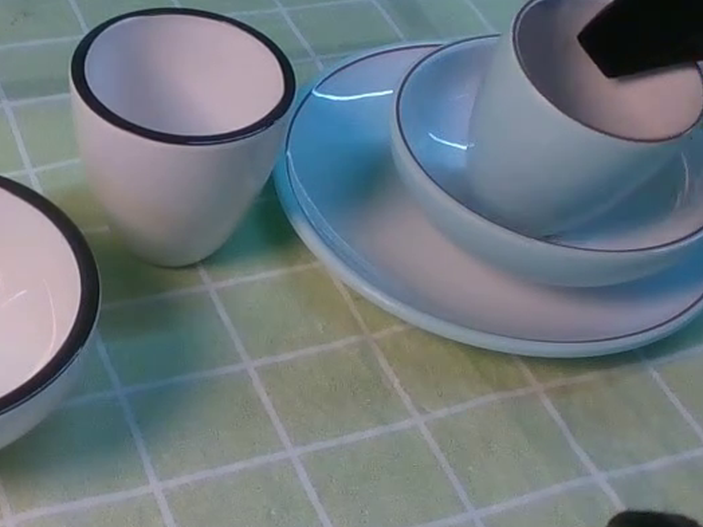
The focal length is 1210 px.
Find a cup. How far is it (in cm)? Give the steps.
Position in the image: (180, 75)
Opposite edges: (183, 8), (183, 266)
Span in pixels = 266 - 8 = 258 px
Physical span ≈ 9.2 cm
Distance = focal length × physical span / span in pixels = 1210 × 9.2 / 258 = 43.1 cm
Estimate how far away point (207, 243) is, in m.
0.44
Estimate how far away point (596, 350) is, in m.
0.42
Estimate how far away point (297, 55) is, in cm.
55.1
